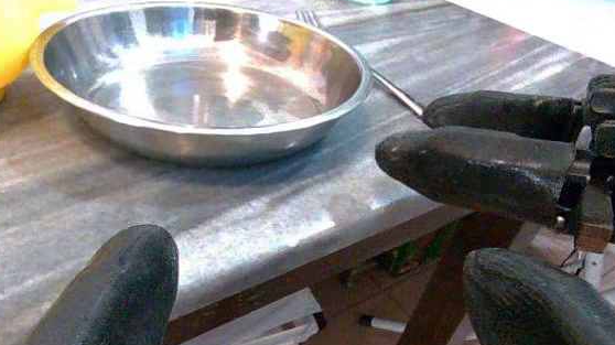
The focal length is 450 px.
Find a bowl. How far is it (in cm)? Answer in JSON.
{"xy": [198, 76], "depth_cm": 26.3}
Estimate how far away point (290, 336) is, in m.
0.72
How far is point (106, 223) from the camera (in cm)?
17.4
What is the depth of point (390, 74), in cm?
31.3
